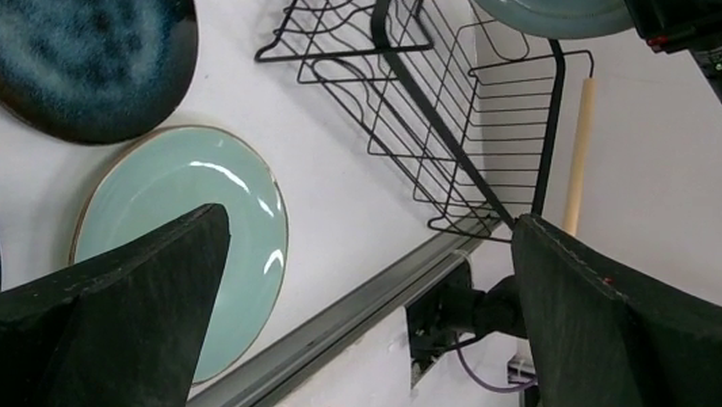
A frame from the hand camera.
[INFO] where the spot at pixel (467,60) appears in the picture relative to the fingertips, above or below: Above
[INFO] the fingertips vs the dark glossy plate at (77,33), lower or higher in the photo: Lower
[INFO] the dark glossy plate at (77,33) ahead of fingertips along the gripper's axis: 20.1 cm
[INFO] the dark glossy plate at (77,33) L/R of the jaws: Left
